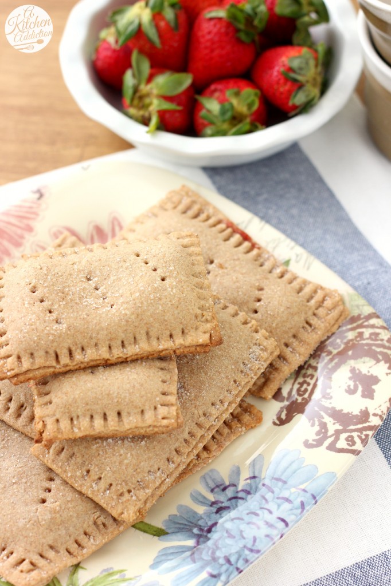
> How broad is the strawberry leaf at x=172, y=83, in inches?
0.4 in
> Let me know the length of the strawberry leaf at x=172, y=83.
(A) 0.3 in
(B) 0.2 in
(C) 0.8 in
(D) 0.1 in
(C)
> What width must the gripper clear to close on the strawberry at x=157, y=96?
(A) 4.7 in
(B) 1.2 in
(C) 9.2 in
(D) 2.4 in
(B)
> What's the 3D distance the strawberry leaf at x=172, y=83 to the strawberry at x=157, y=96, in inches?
0.4 in
